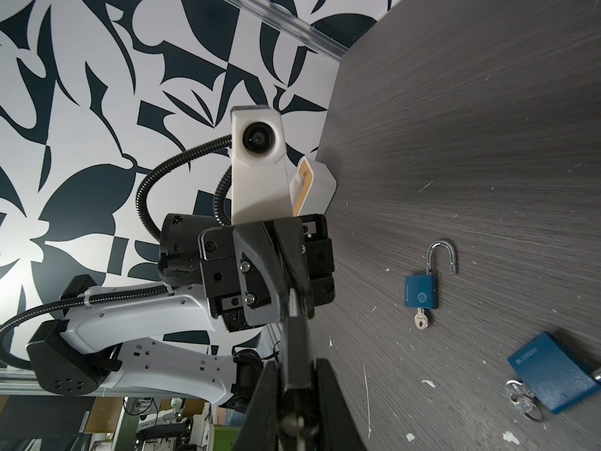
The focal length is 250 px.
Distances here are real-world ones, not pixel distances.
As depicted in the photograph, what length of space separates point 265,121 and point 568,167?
0.237 metres

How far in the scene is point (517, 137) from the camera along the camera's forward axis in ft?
0.793

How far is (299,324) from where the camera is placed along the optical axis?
9.3 centimetres

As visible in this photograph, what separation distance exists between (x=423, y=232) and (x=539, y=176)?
12.0 centimetres

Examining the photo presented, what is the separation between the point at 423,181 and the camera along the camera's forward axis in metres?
0.337

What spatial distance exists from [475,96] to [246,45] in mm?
617

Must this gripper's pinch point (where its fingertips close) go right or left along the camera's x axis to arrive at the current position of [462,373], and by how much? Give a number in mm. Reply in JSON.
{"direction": "right", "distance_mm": 155}

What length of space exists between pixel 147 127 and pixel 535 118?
29.24 inches

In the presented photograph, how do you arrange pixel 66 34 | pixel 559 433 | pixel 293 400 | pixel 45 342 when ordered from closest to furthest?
pixel 293 400, pixel 559 433, pixel 45 342, pixel 66 34

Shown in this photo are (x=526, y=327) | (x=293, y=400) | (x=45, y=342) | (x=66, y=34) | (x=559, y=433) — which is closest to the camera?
(x=293, y=400)

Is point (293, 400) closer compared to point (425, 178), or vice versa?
point (293, 400)

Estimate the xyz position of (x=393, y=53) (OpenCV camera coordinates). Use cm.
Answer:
(17.2, -29.5, 47.1)

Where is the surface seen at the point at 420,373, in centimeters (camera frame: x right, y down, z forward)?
(13.2, 15.2, 27.6)

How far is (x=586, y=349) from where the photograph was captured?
171mm

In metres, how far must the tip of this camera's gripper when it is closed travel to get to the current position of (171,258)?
0.194

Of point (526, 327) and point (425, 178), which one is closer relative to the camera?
point (526, 327)

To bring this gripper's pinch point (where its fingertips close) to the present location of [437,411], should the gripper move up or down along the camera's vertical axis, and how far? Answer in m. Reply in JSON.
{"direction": "down", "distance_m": 0.122}

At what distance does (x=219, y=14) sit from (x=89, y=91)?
365mm

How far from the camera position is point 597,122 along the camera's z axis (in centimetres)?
19.3

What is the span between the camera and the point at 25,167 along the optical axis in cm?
57.4

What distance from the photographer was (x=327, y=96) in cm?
78.3

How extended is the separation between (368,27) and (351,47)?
5.5 centimetres

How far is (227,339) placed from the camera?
798mm

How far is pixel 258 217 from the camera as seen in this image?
0.197 m

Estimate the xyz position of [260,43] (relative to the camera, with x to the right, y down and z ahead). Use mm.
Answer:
(-112, -471, 702)

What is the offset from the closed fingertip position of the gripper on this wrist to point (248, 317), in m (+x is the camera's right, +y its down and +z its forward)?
(-0.034, 0.007, 0.078)
